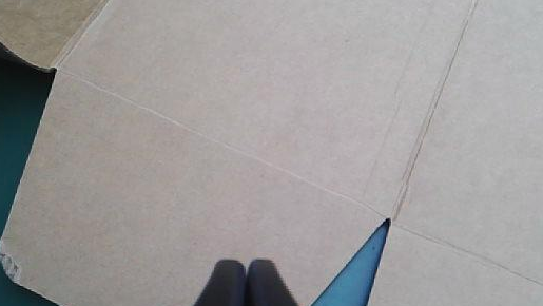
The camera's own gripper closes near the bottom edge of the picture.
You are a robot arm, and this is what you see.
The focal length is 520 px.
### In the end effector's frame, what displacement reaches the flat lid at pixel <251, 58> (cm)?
Looks like 0 cm to the right, 2 cm up and 18 cm forward.

